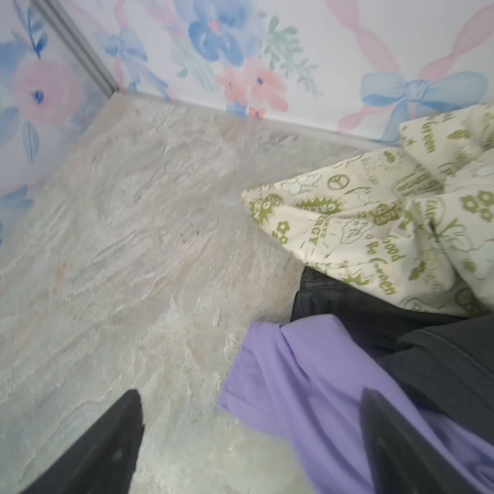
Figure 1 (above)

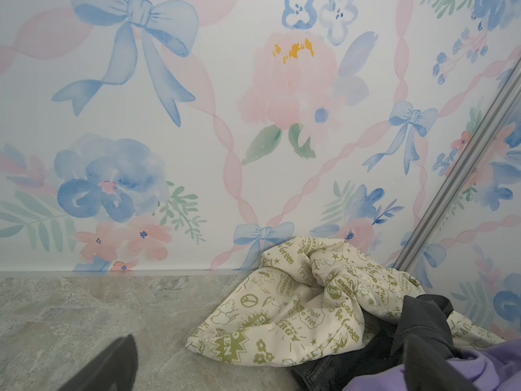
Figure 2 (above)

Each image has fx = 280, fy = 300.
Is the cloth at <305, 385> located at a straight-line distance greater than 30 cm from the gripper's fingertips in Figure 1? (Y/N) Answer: N.
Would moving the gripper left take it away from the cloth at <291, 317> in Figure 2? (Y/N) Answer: Y.
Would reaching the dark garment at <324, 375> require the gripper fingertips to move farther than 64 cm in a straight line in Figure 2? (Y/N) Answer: N.
